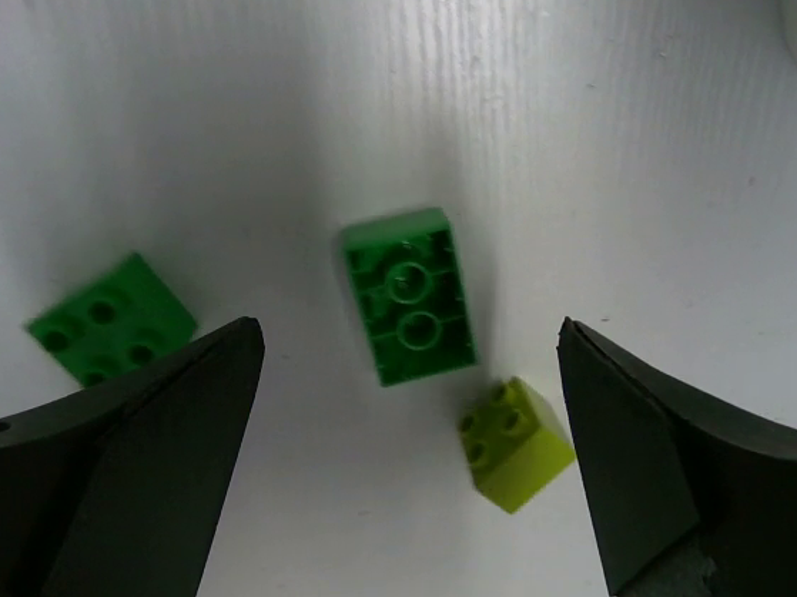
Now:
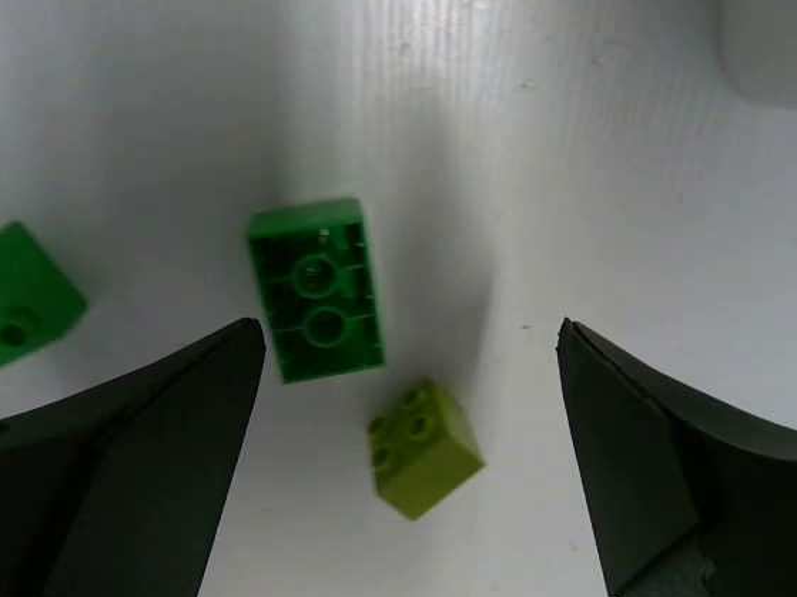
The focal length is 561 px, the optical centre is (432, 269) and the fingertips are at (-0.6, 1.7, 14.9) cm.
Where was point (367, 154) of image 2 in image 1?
[447, 164]
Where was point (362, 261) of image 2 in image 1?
[451, 265]
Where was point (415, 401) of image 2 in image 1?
[504, 397]
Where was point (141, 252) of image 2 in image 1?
[244, 273]
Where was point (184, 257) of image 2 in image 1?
[283, 273]
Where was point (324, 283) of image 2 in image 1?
[416, 289]
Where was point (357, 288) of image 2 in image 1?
[447, 292]
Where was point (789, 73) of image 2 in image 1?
out of view
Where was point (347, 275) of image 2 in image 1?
[437, 280]
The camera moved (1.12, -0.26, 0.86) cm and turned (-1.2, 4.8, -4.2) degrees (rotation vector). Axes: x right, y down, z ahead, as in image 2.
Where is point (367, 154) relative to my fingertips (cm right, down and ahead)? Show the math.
In image 1: (447, 164)
Lens distortion: small
Without the rotation = (447, 164) rotated by (1.2, -4.8, 4.2) degrees = (408, 151)
Disparity in x = 408 − 367 = 41 px
Pixels from centre = 408 − 432 = -24 px
Depth = (focal length × move right − pixels from centre × move ahead) / disparity = (561 × 1.12 − (-24) × 0.86) / 41 = (628.32 − (-20.64)) / 41 = 648.96 / 41 = 15.8 cm
Right of the camera = (x − centre x) × depth / focal length = (367 − 432) × 15.8 / 561 = -1.8 cm
Down from the camera = (y − centre y) × depth / focal length = (154 − 269) × 15.8 / 561 = -3.2 cm
Offset = (right, down, depth) − fingertips = (-1.8, -3.2, 15.8) − (-0.6, 1.7, 14.9) = (-1.2, -4.9, 0.9) cm
Between the fingers? no
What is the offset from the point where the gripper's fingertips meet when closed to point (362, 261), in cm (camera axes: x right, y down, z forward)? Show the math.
In image 1: (451, 265)
Lens distortion: small
Without the rotation = (451, 265) rotated by (1.2, -4.8, 4.2) degrees = (405, 253)
Disparity in x = 405 − 362 = 43 px
Pixels from centre = 405 − 432 = -27 px
Depth = (focal length × move right − pixels from centre × move ahead) / disparity = (561 × 1.12 − (-27) × 0.86) / 43 = (628.32 − (-23.22)) / 43 = 651.54 / 43 = 15.2 cm
Right of the camera = (x − centre x) × depth / focal length = (362 − 432) × 15.2 / 561 = -1.9 cm
Down from the camera = (y − centre y) × depth / focal length = (261 − 269) × 15.2 / 561 = -0.2 cm
Offset = (right, down, depth) − fingertips = (-1.9, -0.2, 15.2) − (-0.6, 1.7, 14.9) = (-1.3, -1.9, 0.3) cm
Between the fingers? no
